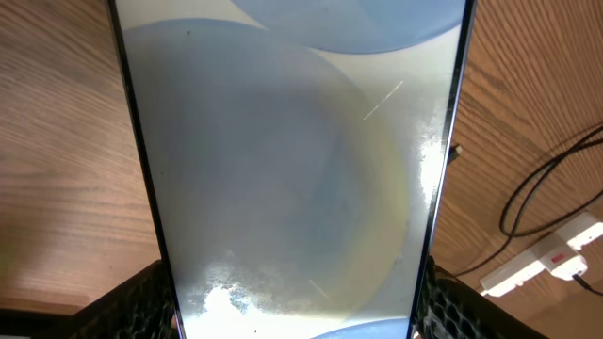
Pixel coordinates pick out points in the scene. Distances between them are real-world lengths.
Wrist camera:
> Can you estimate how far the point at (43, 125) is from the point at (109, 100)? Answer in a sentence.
My estimate is 50 mm.
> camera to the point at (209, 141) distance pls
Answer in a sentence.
That's 71 mm.
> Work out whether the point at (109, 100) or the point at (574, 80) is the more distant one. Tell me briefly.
The point at (574, 80).
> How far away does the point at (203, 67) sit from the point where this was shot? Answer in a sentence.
It's about 65 mm away.
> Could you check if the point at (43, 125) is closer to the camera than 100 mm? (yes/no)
no
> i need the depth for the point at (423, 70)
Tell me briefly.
Somewhere near 65 mm.
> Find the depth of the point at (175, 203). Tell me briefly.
Depth: 77 mm.
